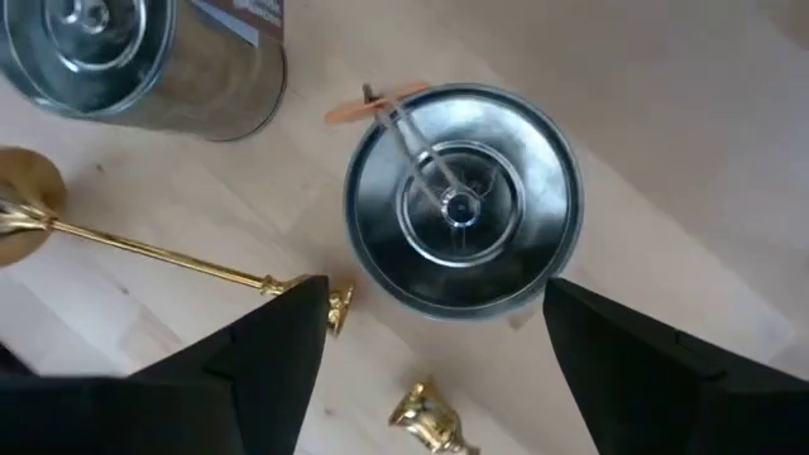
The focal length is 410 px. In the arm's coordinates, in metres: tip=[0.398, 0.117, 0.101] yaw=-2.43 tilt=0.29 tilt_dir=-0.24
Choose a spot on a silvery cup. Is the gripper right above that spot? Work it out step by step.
Silvery cup: pixel (462, 195)
Going straight down, the gripper lands at: (448, 273)
Gap right in the image ~ 0.004 m
Gap up in the image ~ 0.026 m
Image right, in the arm's axes = (cos(yaw), sin(yaw)) = (cos(-2.43), sin(-2.43)) = (-0.757, -0.653)
Image up, in the arm's axes = (-sin(yaw), cos(yaw)) = (0.653, -0.757)
Move = gap right * image right + gap up * image up = 0.004 * (-0.757, -0.653) + 0.026 * (0.653, -0.757) = (0.014, -0.022) m
Goal = tip + move = (0.398, 0.117) + (0.014, -0.022) = (0.412, 0.095) m
Length of the move = sqrt(0.014**2 + (-0.022)**2) = 0.026 m
Lined up (within 0.02 m)? 0.026 >= 0.02, so no
